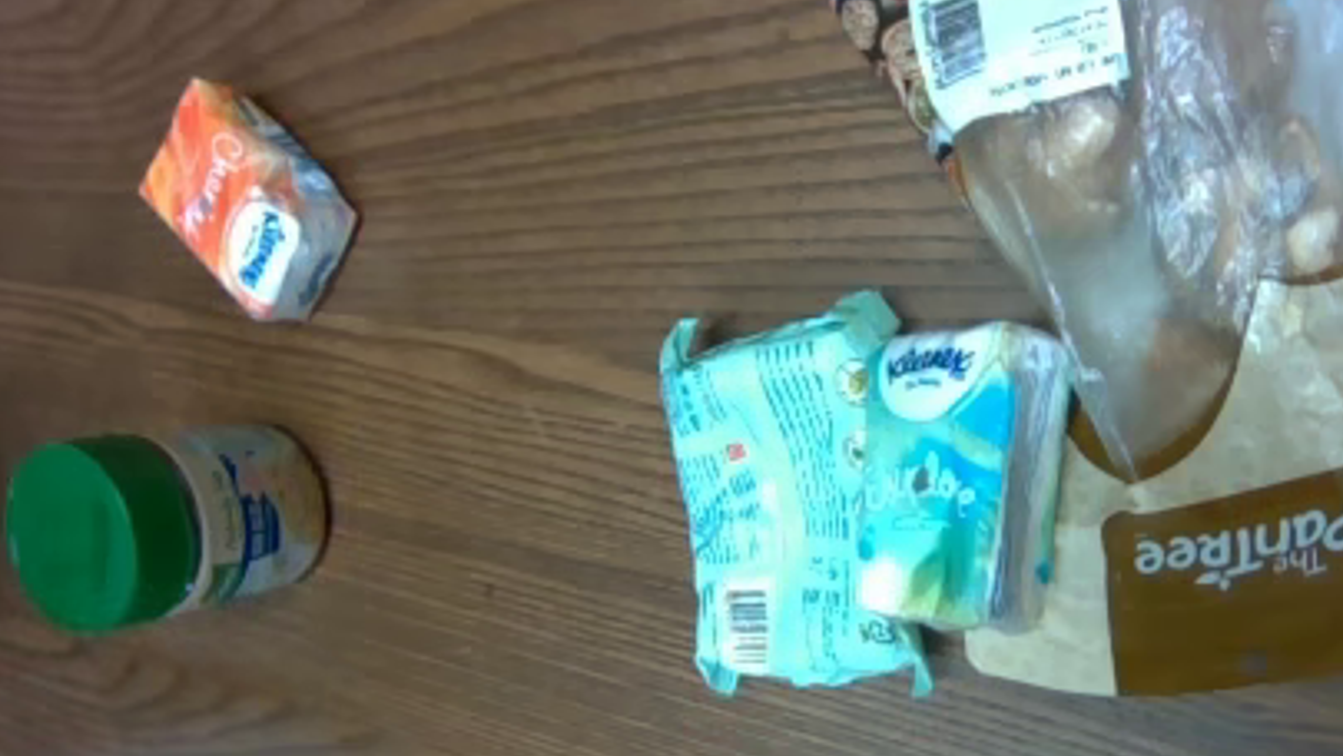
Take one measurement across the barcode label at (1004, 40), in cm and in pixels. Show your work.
True size ~ 4.8 cm
Opposite edges: (922, 70), (1119, 0)
Size in the image = sqrt((1119 - 922)**2 + (70 - 0)**2) = 209 px
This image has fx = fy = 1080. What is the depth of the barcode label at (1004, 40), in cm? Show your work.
Depth = focal length * true size / size in the image = 1080 * 4.8 / 209 = 24.8 cm
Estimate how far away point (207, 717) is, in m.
0.47
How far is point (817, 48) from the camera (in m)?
0.32
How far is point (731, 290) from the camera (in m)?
0.34
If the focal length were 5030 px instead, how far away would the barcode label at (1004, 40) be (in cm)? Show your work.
Depth = focal length * true size / size in the image = 5030 * 4.8 / 209 = 115.5 cm
